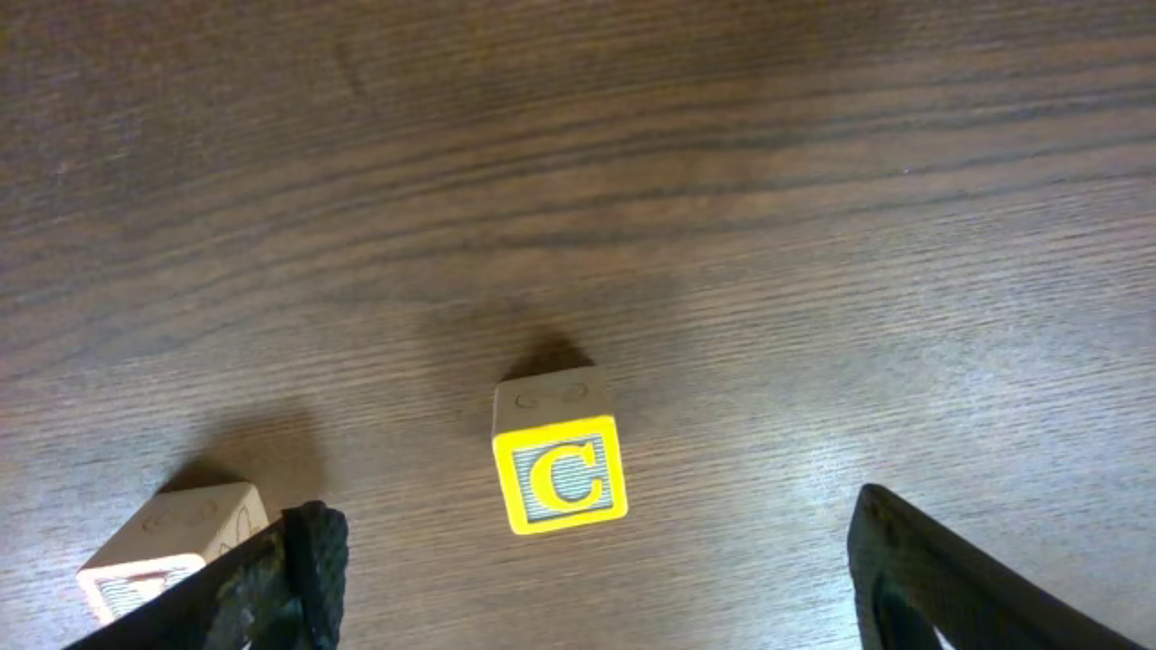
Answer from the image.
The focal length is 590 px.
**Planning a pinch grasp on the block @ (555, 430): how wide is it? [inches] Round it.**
about 1 inch

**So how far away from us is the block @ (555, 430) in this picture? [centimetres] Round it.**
about 14 centimetres

